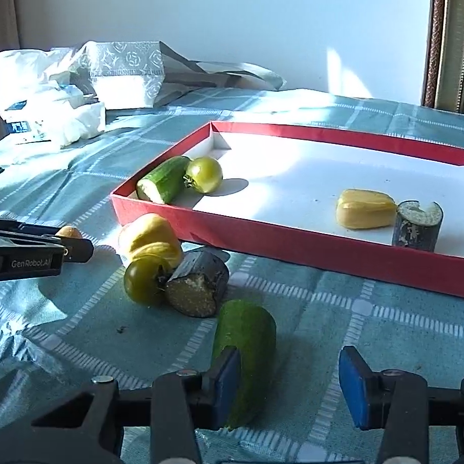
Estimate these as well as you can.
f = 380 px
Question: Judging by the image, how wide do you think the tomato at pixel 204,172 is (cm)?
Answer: 3.2cm wide.

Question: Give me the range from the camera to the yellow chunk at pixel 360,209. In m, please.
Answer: I'd say 0.294m.

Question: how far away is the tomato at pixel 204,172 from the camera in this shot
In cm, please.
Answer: It's roughly 33.7cm from the lens.

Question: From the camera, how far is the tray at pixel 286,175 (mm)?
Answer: The depth is 378mm.

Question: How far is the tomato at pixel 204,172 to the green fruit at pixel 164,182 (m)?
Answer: roughly 0.038m

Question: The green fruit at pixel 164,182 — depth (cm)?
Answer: Estimated at 32.2cm.

